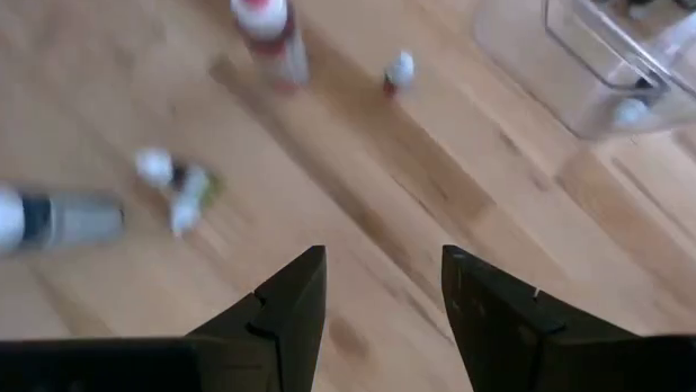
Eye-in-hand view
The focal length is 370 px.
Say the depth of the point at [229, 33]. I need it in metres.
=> 0.283 m
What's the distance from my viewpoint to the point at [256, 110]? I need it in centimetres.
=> 28.0 cm
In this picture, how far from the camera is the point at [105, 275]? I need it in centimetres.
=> 27.2 cm
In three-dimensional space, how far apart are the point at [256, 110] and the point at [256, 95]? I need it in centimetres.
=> 1.2 cm
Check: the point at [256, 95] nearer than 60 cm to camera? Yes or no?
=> yes
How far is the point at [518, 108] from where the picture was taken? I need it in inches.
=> 11.2 in
